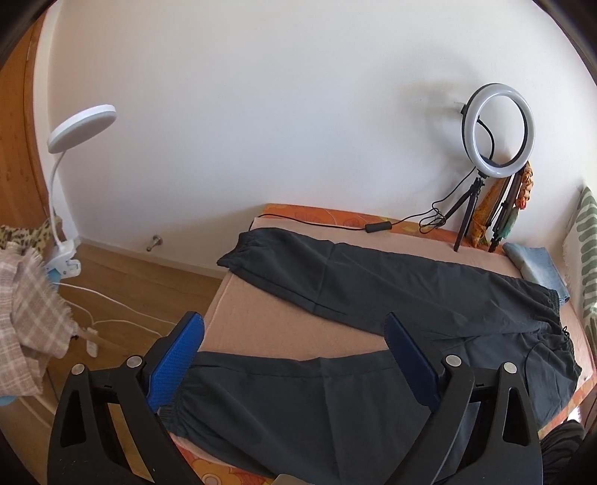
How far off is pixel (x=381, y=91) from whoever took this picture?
approx. 42.5 cm
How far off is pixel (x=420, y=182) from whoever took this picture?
approx. 54.3 cm
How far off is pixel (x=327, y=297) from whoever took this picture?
approx. 36.6 cm
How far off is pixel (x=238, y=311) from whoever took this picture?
approx. 33.9 cm
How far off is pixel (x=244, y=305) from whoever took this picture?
approx. 35.0 cm
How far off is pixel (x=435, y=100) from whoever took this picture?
approx. 40.2 cm
